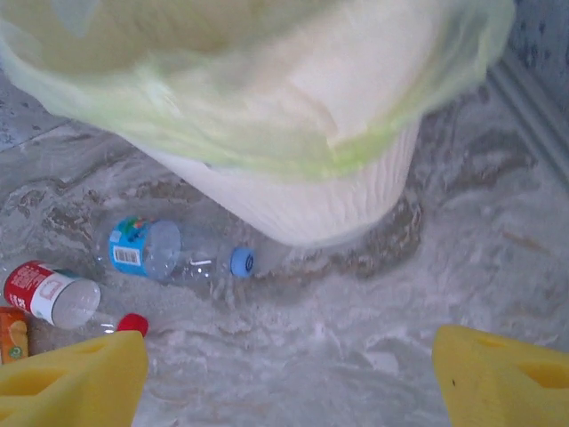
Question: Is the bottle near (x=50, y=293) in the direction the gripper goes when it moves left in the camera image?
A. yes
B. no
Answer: A

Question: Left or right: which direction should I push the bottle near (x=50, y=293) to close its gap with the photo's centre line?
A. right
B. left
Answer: A

